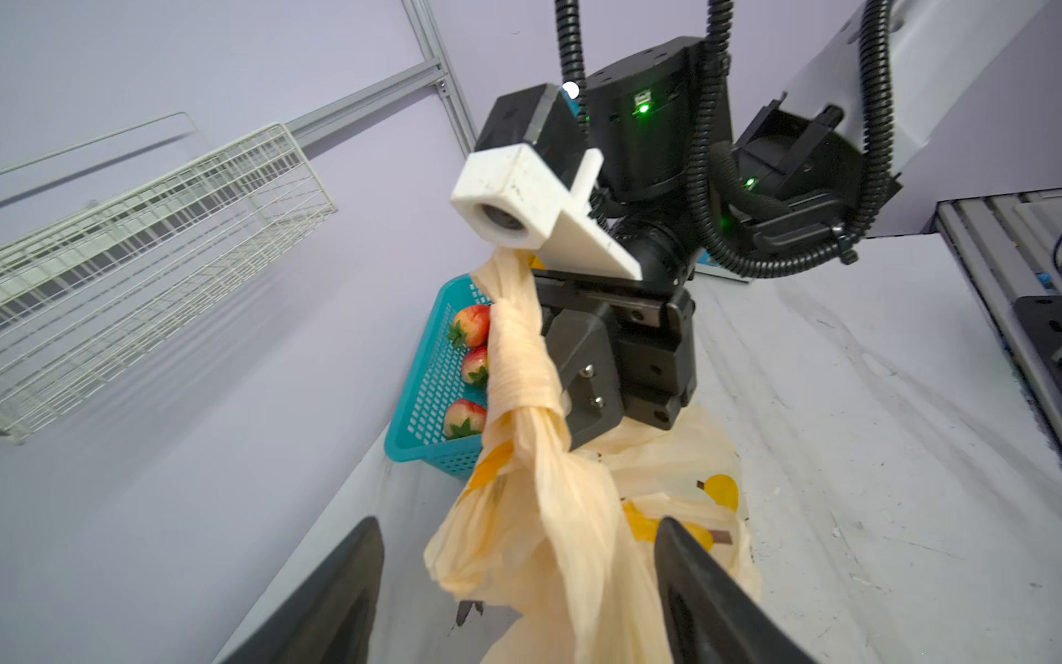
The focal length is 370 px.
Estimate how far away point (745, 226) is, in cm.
19.7
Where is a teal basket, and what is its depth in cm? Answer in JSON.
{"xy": [433, 388], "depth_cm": 51.2}
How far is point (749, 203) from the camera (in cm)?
19.1
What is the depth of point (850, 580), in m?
0.282
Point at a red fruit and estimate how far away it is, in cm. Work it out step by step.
Location: (470, 328)
Opposite edges: (467, 346), (470, 306)
Span in the image = √((470 - 467)² + (346 - 306)²) = 40 px
True span ≈ 5.9 cm
Depth = focal length × true span / span in the image = 370 × 5.9 / 40 = 54.6 cm
